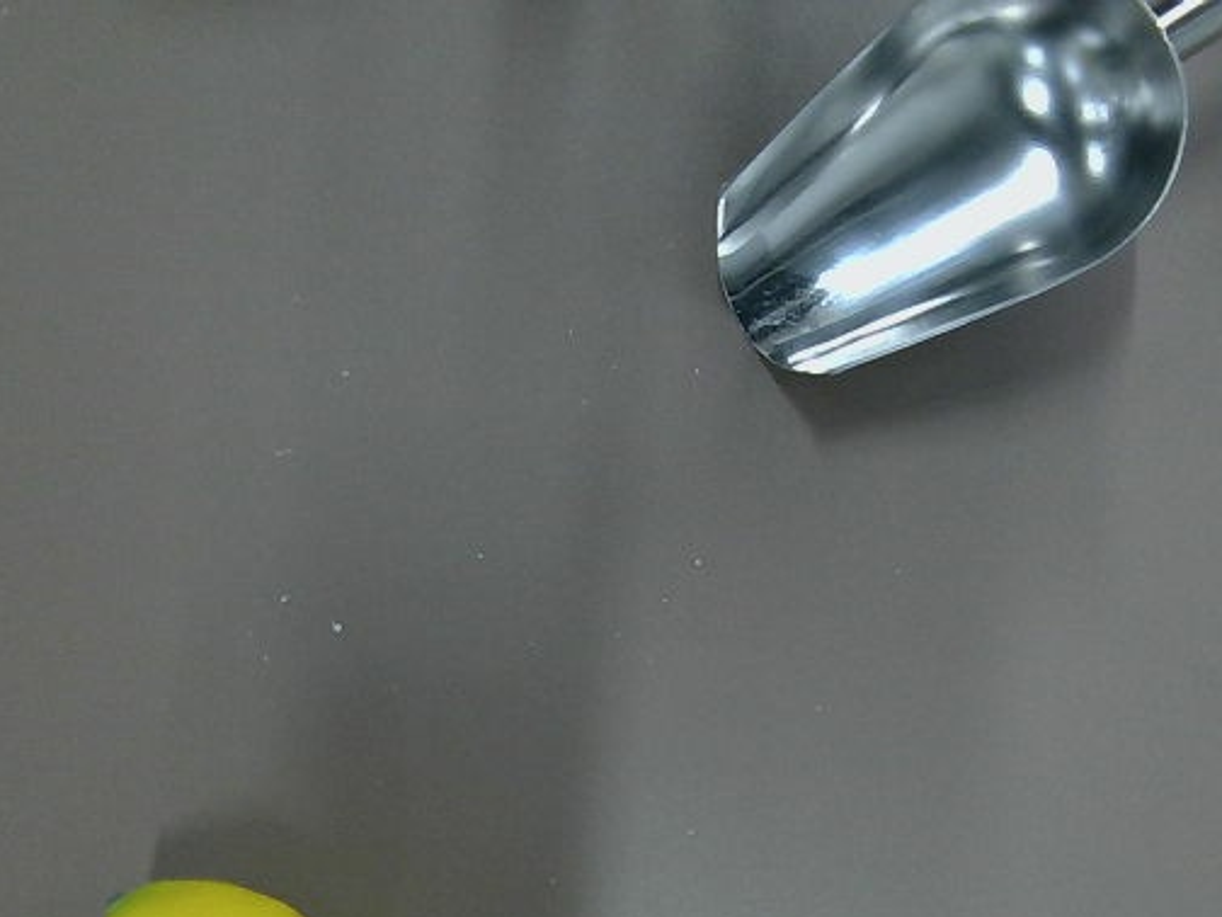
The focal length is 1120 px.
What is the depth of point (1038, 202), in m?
0.34
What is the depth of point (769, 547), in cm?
36.5
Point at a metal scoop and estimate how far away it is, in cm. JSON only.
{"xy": [995, 144], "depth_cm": 34.3}
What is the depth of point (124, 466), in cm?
36.6
